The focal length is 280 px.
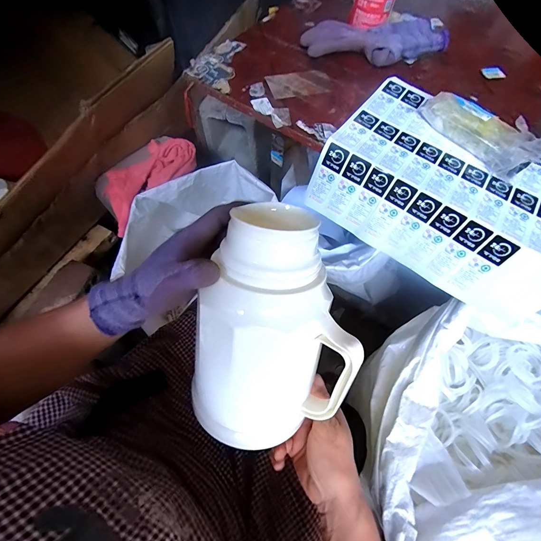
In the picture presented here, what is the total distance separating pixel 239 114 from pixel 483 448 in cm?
82.2

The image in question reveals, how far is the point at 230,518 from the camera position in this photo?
35.4cm

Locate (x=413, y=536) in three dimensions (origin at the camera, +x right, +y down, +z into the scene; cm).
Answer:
(17.4, 32.1, 34.6)

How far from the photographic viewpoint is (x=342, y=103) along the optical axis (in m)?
0.373

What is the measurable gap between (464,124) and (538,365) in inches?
15.80

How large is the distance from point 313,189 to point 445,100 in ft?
0.630

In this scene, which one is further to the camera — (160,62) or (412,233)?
(160,62)

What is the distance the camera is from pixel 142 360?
45.1 cm

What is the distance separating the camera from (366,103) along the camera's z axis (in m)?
0.371

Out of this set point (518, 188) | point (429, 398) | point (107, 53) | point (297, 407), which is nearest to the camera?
point (297, 407)

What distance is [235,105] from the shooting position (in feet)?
1.238

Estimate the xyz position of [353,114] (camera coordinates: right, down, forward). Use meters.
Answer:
(0.108, -0.200, 0.360)

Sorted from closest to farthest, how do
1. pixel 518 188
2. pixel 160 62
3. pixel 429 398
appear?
pixel 518 188, pixel 429 398, pixel 160 62

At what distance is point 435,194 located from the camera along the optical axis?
31.4 cm

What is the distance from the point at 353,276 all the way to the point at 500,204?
32.6 cm

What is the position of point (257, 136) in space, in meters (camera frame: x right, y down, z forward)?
(-0.034, -0.359, 0.759)

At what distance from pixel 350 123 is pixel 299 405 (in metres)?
0.334

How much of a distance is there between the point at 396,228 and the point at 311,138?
0.510 feet

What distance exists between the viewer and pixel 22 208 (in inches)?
18.63

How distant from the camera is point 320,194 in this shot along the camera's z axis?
386 mm

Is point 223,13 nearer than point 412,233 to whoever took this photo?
No

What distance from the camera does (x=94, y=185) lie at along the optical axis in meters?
0.633

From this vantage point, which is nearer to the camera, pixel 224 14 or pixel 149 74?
pixel 149 74
